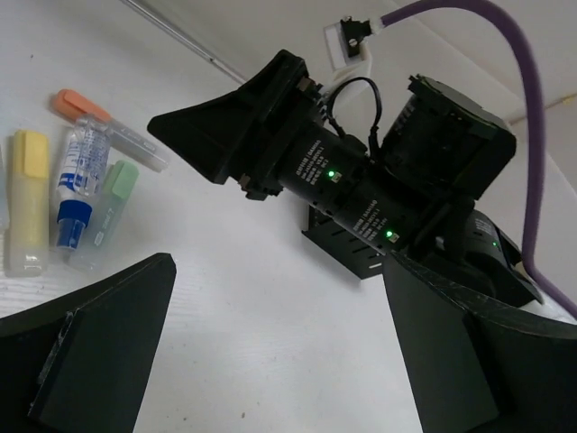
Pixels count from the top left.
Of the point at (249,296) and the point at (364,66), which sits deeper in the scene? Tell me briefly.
It's the point at (249,296).
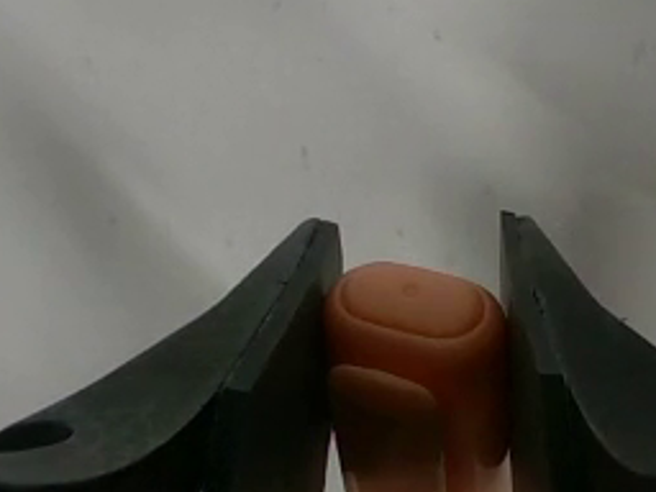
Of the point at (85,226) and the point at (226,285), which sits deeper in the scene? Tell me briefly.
It's the point at (85,226).
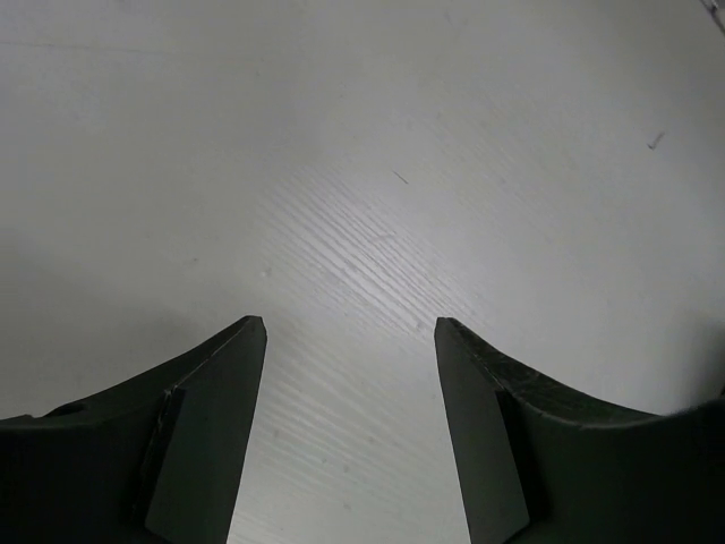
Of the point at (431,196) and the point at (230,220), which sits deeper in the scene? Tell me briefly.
It's the point at (431,196).
